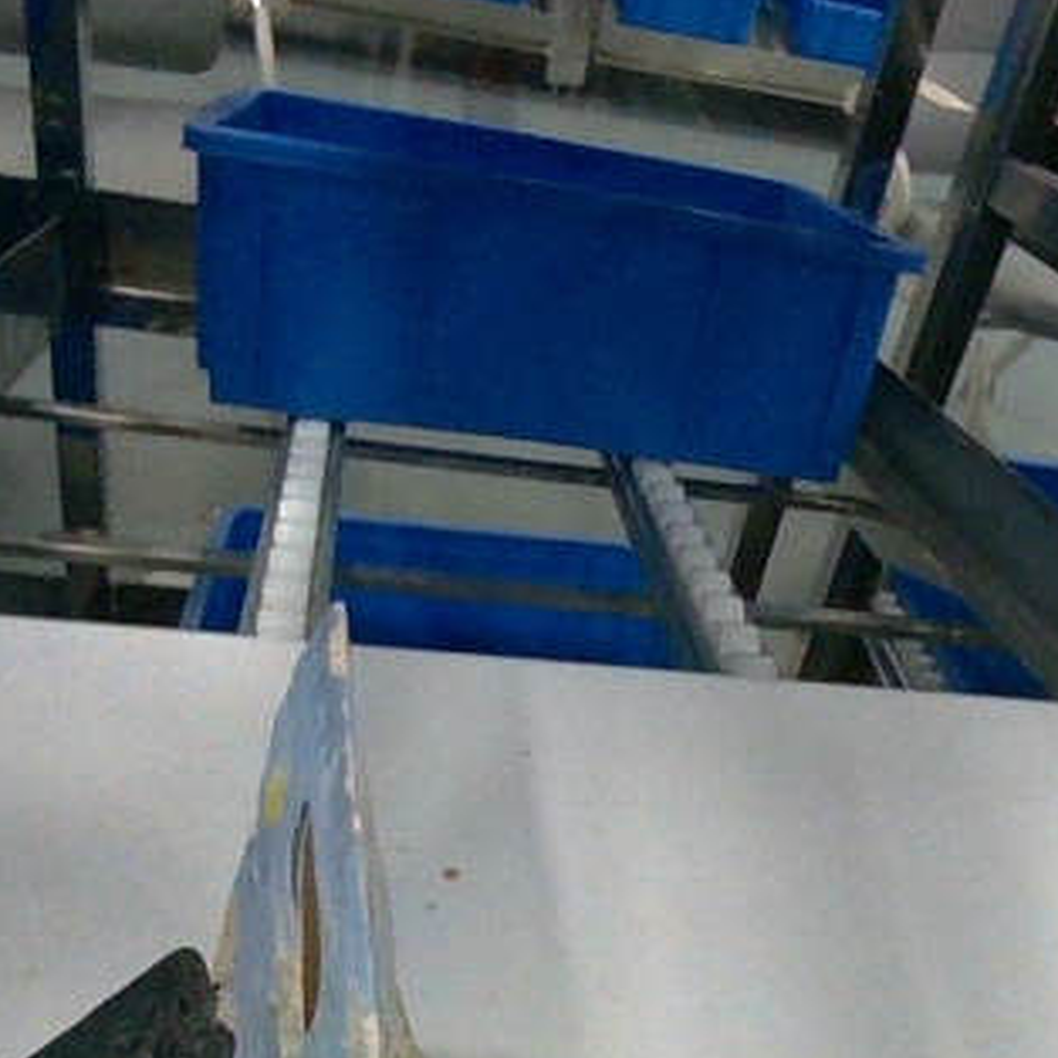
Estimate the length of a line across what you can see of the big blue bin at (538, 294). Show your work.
Physical size ~ 44.6 cm
Opposite edges: (201, 240), (875, 349)
Size in pixels = sqrt((875 - 201)**2 + (349 - 240)**2) = 683 px
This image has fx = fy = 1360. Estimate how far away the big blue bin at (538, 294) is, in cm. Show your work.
Depth = focal length * physical size / size in pixels = 1360 * 44.6 / 683 = 88.8 cm
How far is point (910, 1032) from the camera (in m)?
0.424
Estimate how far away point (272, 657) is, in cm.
49.6
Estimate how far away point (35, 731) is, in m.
0.444
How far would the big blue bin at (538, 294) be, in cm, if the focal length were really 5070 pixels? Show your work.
Depth = focal length * physical size / size in pixels = 5070 * 44.6 / 683 = 331.1 cm
